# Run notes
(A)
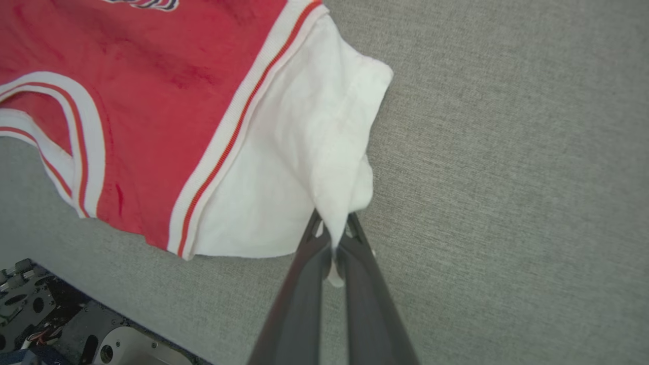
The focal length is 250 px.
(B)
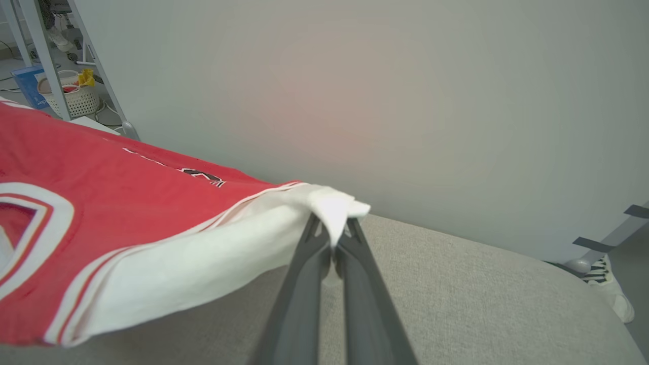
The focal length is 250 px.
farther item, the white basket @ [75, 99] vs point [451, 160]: The white basket @ [75, 99].
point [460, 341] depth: 22.9 centimetres.
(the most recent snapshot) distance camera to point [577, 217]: 41.4 centimetres.
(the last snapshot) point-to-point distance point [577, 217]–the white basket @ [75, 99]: 190.4 centimetres.
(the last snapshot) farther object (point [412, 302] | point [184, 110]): Point [184, 110].
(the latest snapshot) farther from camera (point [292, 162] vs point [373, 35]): Point [292, 162].
